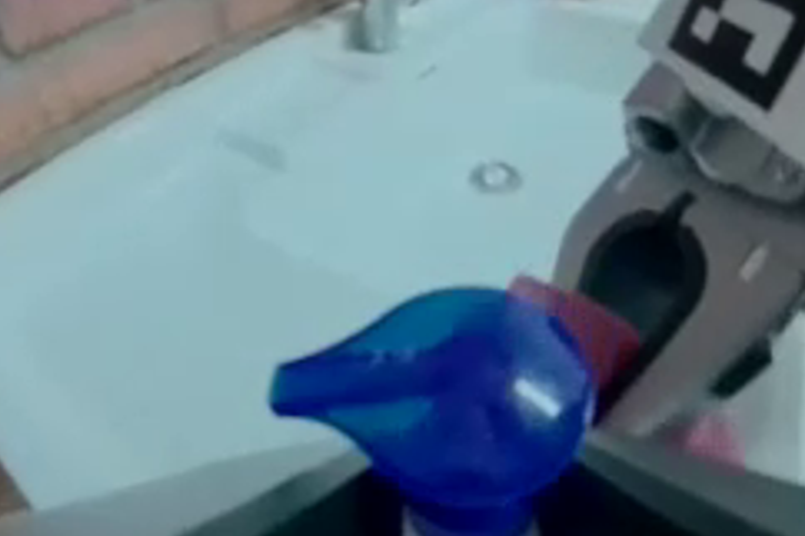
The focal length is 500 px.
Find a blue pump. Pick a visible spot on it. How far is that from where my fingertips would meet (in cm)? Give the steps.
Where the fingertips would meet: at (495, 433), depth: about 11.0 cm
Blue pump: at (464, 397), depth: about 7.4 cm
Ahead = object depth - fingertip depth = 7.4 - 11.0 = -3.6 cm
Right of the fingertips: about -0.7 cm
Down from the fingertips: about -2.3 cm
Straight-line distance = sqrt(ahead^2 + right^2 + down^2) = sqrt((-3.6)^2 + (-0.7)^2 + (-2.3)^2) = 4.3 cm
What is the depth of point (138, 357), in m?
0.25
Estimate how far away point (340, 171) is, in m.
0.40
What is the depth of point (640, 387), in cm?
15.1
